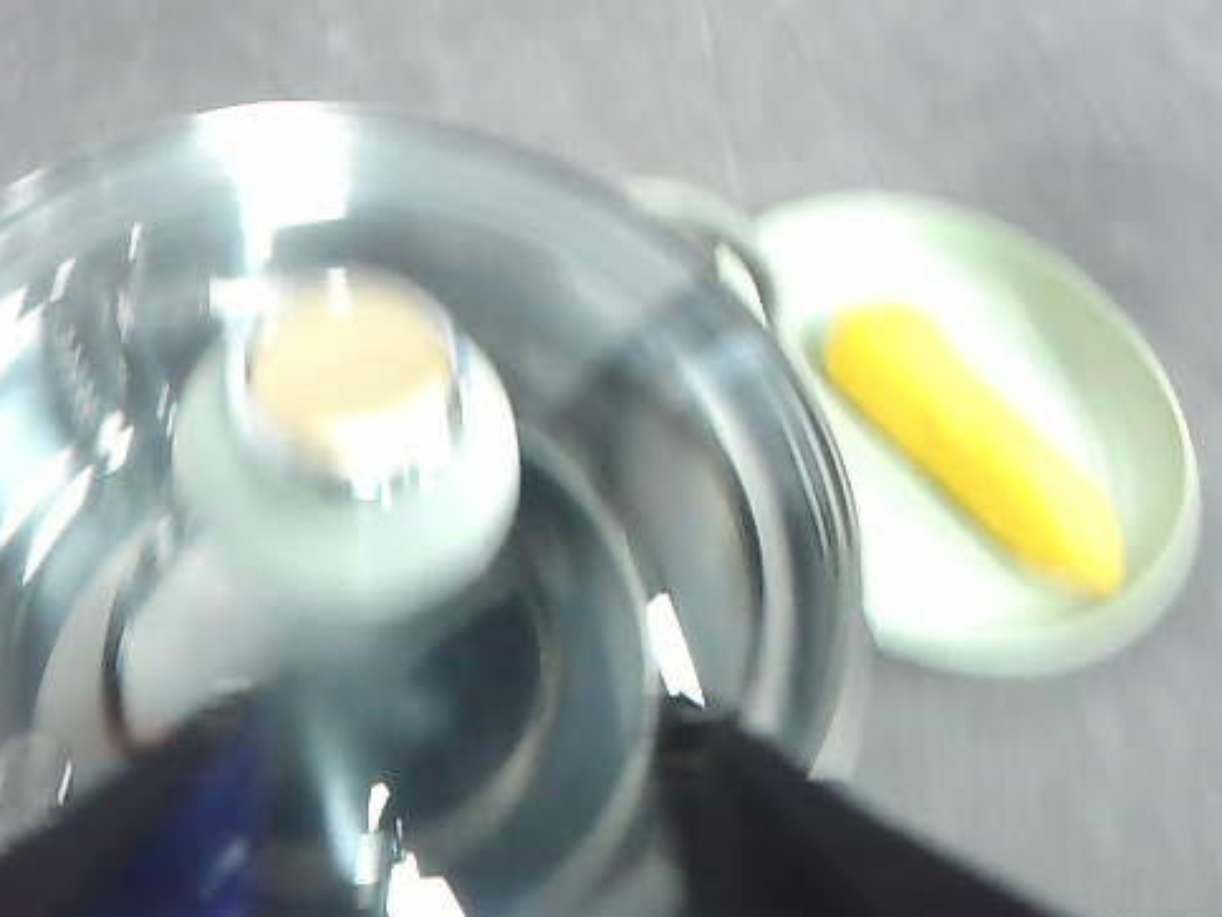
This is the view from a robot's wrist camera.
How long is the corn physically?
It's 14.0 cm long.
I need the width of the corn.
Somewhere near 3.7 cm.
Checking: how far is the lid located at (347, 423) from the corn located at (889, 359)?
30.2 cm or so.
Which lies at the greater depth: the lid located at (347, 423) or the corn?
I think the corn.
